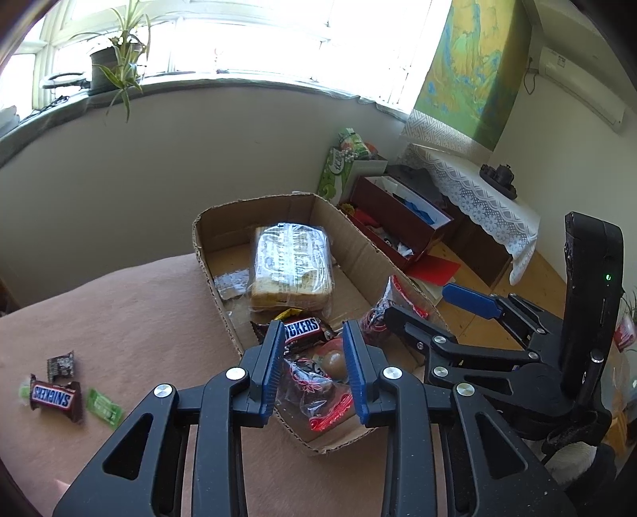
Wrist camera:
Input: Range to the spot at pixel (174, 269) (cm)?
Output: 25.8
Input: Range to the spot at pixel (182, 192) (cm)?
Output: 56.8
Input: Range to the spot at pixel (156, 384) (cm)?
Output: 16.5
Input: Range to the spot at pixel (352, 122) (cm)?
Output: 73.1
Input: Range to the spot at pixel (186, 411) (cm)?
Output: 6.2
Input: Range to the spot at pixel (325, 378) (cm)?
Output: 16.5
